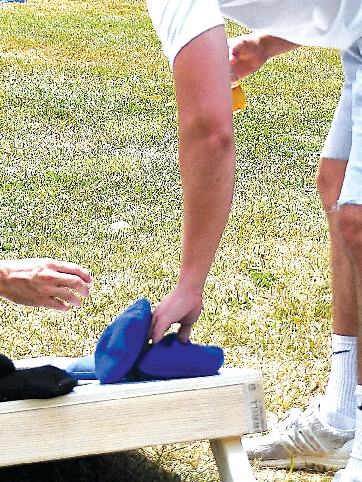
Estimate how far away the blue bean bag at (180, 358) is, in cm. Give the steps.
Opposite edges: (137, 362), (223, 362)
True span: about 23.4 cm
Span in the image = 223 - 137 = 86 px
Focal length: about 1750 px
Depth = focal length * true span / span in the image = 1750 * 23.4 / 86 = 476.2 cm
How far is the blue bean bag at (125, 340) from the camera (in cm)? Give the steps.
Opposite edges: (146, 299), (100, 382)
True span: about 25.6 cm
Span in the image = sqrt((146 - 100)^2 + (382 - 299)^2) = 95 px
Depth = focal length * true span / span in the image = 1750 * 25.6 / 95 = 471.6 cm
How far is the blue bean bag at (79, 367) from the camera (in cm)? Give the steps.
Opposite edges: (65, 368), (95, 368)
True span: about 9.1 cm
Span in the image = 95 - 65 = 30 px
Depth = focal length * true span / span in the image = 1750 * 9.1 / 30 = 530.8 cm
